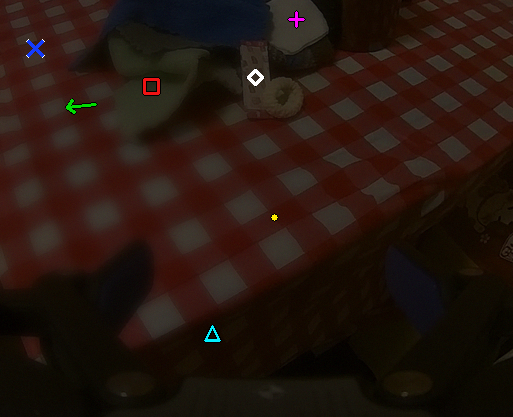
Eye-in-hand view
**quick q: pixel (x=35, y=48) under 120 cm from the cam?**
Yes

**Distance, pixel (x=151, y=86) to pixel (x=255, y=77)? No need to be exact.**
11 cm

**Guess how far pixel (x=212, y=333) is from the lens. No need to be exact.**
42 cm

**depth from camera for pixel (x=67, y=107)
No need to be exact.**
48 cm

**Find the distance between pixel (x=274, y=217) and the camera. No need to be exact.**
41 cm

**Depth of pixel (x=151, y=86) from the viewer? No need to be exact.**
46 cm

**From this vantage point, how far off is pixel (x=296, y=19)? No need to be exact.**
51 cm

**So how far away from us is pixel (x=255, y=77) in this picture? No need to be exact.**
49 cm

